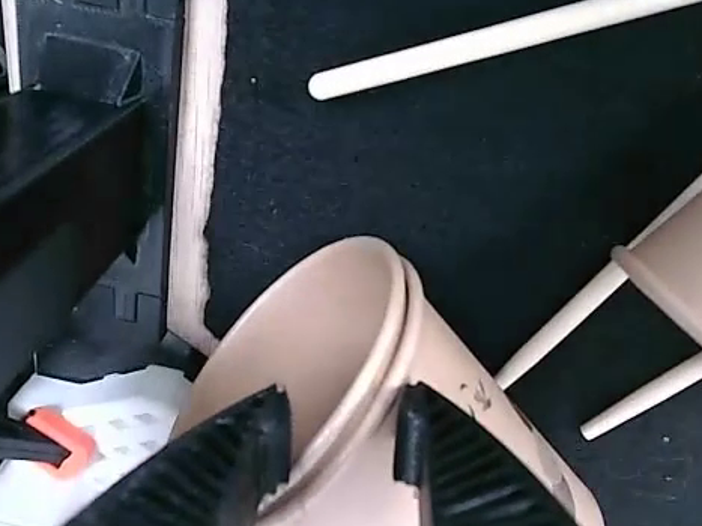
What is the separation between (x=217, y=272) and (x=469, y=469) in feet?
0.34

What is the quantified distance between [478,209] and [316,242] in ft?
0.14

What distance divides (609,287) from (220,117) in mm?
103

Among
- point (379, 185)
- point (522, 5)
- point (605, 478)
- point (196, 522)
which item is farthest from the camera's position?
point (605, 478)

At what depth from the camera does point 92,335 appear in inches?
7.57

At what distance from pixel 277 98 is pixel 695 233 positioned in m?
0.09

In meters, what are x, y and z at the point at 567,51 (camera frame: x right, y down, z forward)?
(0.043, -0.042, 0.138)

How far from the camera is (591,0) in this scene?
5.14 inches

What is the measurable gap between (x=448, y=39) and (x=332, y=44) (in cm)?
2.4

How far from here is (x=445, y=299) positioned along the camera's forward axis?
0.591ft

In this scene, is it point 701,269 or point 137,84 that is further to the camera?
point 137,84

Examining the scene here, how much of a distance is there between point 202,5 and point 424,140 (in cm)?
5.5

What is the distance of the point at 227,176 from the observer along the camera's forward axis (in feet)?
0.54

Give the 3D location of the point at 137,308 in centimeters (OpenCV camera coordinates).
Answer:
(-5.9, 1.3, 18.6)

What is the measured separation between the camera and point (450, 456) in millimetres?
101

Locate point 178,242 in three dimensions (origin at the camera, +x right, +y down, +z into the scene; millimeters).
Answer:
(-45, -5, 177)

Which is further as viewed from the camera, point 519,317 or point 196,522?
point 519,317

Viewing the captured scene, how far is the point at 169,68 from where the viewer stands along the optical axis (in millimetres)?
145

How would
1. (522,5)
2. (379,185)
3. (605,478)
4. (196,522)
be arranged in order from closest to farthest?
(196,522) < (522,5) < (379,185) < (605,478)

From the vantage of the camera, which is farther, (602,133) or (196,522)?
(602,133)

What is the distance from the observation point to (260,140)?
0.16 metres

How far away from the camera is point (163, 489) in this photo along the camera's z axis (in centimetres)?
9.5

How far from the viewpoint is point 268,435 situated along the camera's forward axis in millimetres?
119
